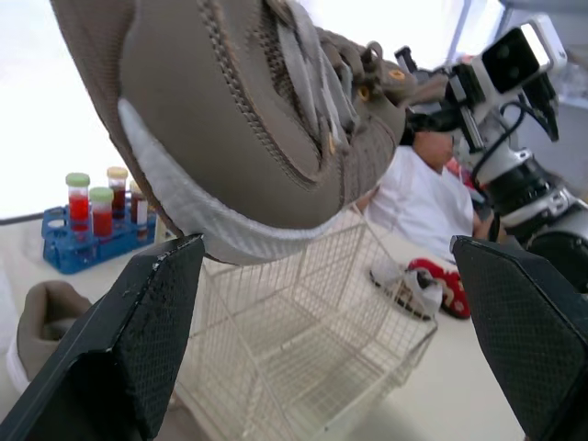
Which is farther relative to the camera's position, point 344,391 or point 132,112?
point 344,391

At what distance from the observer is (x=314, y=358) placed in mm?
483

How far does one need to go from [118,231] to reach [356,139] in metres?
0.511

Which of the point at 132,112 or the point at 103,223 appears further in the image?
the point at 103,223

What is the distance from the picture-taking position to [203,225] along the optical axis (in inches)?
3.79

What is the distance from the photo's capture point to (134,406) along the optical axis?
6.1 centimetres

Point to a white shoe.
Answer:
(407,281)

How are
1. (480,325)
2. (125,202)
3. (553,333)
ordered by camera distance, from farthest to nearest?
(125,202) > (480,325) > (553,333)

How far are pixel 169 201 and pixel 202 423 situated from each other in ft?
1.135

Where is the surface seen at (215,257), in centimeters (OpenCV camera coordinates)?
(-2.4, 1.1, 11.0)

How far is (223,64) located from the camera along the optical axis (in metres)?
0.087

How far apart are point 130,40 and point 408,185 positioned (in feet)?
3.565

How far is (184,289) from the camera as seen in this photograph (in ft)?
0.275

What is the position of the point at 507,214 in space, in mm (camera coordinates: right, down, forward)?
(215, -6, 365)

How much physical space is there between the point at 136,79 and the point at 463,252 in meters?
0.093

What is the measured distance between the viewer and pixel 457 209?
1.161 m

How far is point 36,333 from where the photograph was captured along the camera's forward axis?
325 mm

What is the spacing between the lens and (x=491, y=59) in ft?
0.939
